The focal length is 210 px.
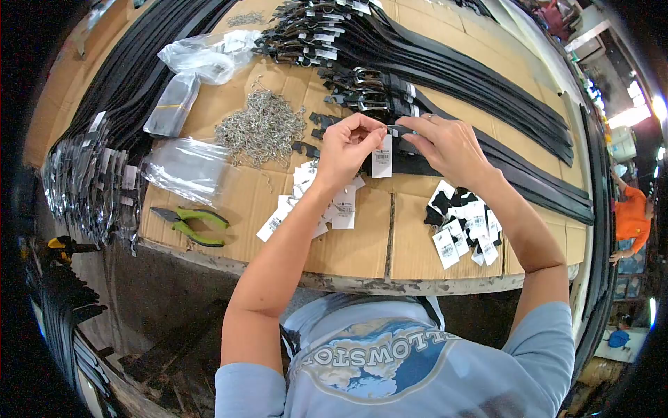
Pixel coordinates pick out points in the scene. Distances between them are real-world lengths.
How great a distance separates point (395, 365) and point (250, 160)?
36.5cm

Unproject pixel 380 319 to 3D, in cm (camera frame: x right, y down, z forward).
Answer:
(5.0, 16.3, 27.5)

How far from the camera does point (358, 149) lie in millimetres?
273

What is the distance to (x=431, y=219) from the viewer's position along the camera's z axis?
0.372 metres

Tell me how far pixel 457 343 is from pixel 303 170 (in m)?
0.323

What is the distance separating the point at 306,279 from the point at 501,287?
0.447 metres

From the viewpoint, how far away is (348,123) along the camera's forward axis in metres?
0.272

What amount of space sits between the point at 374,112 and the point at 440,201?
0.208 m

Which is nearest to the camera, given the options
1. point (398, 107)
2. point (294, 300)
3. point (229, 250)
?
point (229, 250)

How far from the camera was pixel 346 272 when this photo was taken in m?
0.333

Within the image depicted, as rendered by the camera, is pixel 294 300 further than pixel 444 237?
Yes

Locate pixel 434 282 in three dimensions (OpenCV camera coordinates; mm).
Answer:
(163, 142, 355)

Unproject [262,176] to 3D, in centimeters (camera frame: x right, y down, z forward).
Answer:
(-13.5, -4.8, 32.5)

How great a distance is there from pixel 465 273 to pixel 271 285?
35.7 centimetres

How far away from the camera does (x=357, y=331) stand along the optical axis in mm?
259

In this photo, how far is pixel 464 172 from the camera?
0.231m

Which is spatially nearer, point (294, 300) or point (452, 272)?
point (452, 272)

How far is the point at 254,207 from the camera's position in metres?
0.316

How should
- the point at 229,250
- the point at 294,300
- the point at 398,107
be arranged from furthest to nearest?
the point at 294,300
the point at 398,107
the point at 229,250

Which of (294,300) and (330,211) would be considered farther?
(294,300)

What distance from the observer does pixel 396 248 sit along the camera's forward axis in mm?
351

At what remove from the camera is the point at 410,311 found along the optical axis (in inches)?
13.24

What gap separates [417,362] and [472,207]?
0.305 metres
